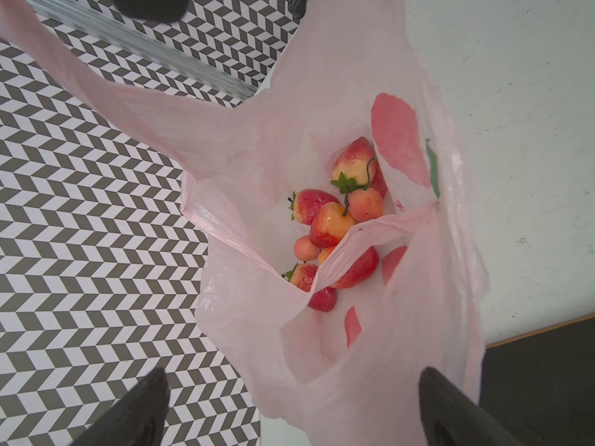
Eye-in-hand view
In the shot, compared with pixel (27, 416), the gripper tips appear higher.
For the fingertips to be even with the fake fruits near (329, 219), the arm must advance 0.214 m.
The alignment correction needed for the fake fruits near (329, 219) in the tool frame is 0.058 m to the right and 0.051 m down.
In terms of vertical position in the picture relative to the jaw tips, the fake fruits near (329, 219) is further up.
